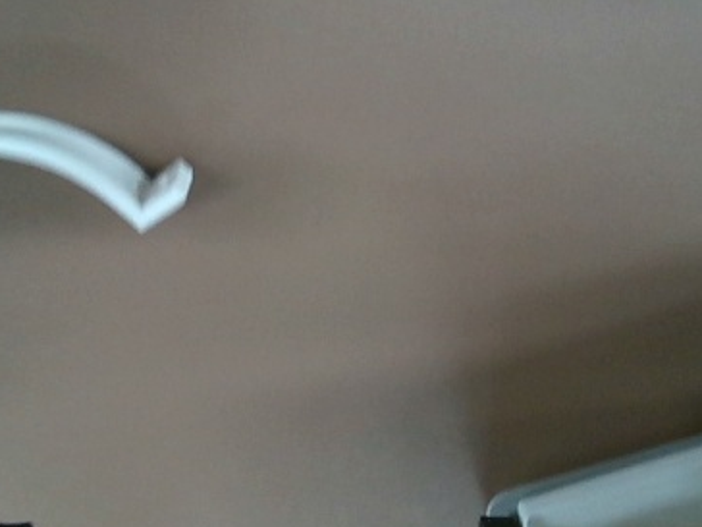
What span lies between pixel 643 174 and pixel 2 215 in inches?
11.50

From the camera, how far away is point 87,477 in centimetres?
40.4

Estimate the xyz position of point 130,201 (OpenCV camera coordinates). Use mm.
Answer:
(-90, -25, 300)

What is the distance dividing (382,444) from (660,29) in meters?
0.250

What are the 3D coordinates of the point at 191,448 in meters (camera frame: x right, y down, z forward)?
(-0.087, 0.100, 0.403)

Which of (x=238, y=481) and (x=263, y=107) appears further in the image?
(x=238, y=481)

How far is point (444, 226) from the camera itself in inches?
13.94

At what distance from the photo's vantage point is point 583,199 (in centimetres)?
35.7

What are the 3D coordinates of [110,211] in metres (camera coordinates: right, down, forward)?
(-0.107, -0.023, 0.327)

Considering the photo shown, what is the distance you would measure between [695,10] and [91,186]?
0.260 metres

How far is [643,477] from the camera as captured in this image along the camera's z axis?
1.439 feet

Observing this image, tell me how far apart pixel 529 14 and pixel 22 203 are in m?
0.231

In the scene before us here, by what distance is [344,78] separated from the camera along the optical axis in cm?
31.2

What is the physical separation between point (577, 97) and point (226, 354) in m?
0.205

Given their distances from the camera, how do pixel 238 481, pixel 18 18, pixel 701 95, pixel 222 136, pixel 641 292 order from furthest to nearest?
1. pixel 238 481
2. pixel 641 292
3. pixel 701 95
4. pixel 222 136
5. pixel 18 18

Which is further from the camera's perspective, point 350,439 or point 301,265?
point 350,439

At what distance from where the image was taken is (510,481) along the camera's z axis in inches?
17.60

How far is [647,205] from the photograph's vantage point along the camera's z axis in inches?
14.31

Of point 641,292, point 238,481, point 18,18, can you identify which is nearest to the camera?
point 18,18

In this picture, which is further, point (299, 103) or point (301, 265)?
point (301, 265)

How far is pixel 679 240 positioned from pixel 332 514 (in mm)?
244

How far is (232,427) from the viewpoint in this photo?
0.399 metres

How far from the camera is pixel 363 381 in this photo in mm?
395
